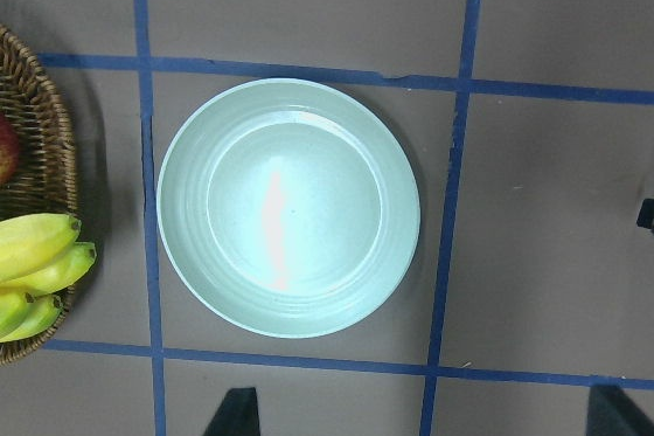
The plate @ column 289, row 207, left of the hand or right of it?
left

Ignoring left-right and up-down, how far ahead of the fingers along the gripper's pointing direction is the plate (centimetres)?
27.7 cm

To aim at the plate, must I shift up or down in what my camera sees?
up

